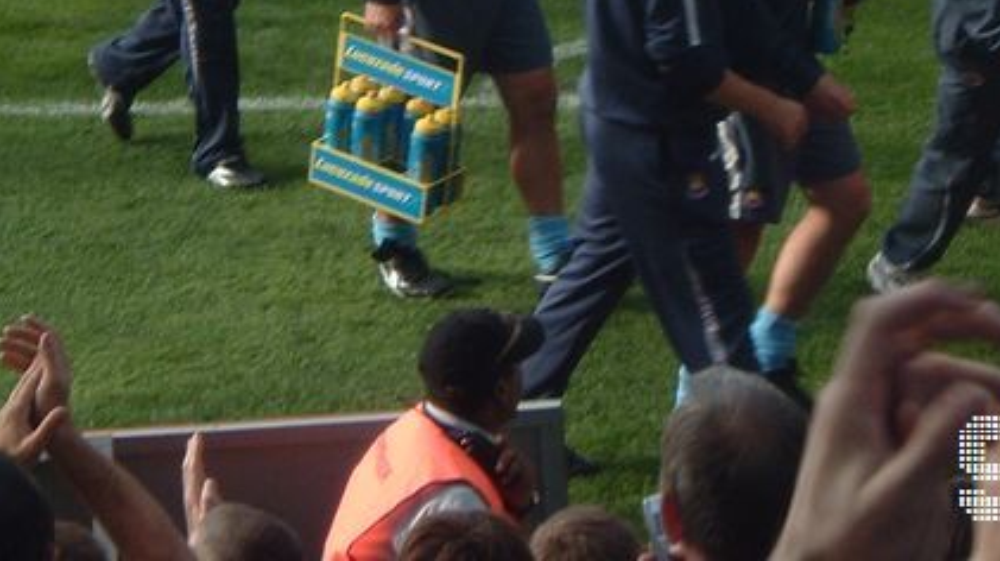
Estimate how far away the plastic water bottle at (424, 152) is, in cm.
1614.1
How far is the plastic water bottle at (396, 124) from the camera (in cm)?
1640.6
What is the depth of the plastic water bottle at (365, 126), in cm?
1632.8
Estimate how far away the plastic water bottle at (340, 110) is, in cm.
1639.1
